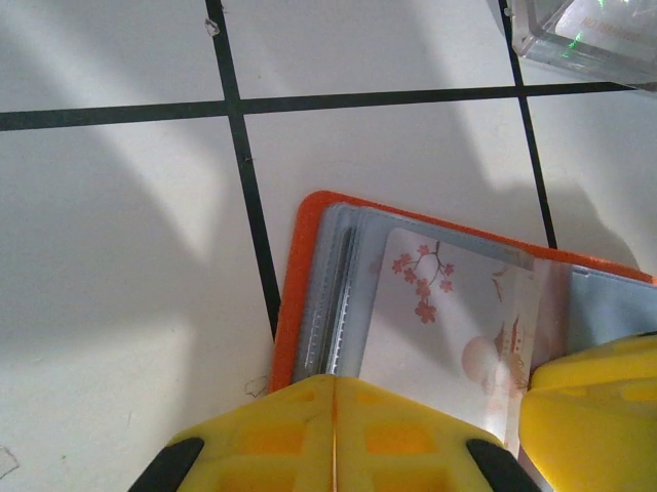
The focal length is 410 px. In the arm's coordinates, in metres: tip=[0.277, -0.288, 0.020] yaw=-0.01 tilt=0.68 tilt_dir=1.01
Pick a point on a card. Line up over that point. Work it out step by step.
Card: at (450, 342)
Where the gripper would land: (313, 384)
Gap right in the picture: about 0.034 m
Gap up in the picture: about 0.010 m
Picture right, in the arm's axes = (cos(yaw), sin(yaw)) = (cos(-0.01), sin(-0.01)) = (1.000, -0.010)
Picture up, in the arm's axes = (-sin(yaw), cos(yaw)) = (0.010, 1.000)
Move = gap right * picture right + gap up * picture up = 0.034 * (1.000, -0.010) + 0.010 * (0.010, 1.000) = (0.034, 0.010) m
Goal = tip + move = (0.277, -0.288) + (0.034, 0.010) = (0.311, -0.278) m
Length of the move = sqrt(0.034^2 + 0.010^2) = 0.035 m
Lined up before moving (within 0.02 m)? 0.035 >= 0.02, so no
